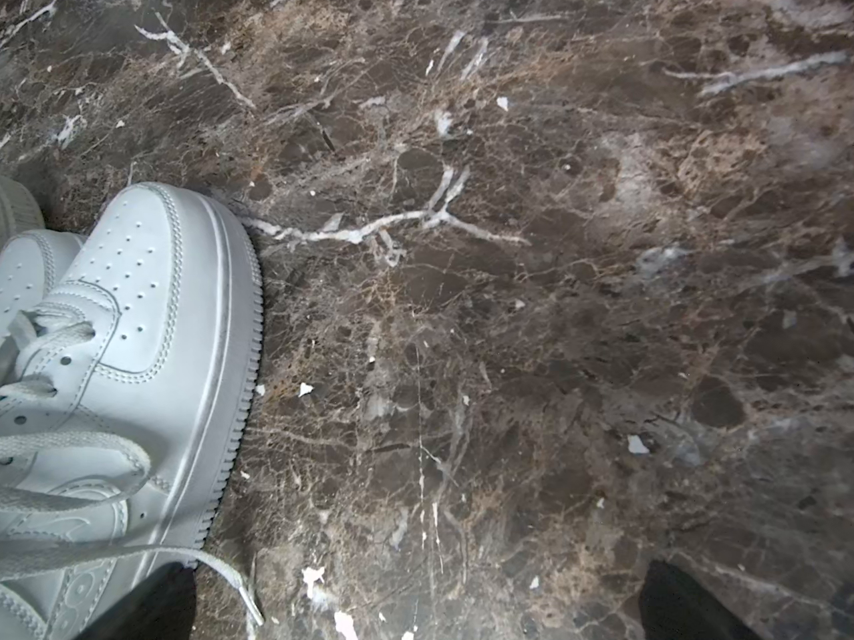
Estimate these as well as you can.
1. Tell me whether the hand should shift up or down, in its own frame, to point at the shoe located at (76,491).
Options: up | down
down
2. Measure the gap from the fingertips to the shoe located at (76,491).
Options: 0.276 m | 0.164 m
0.164 m
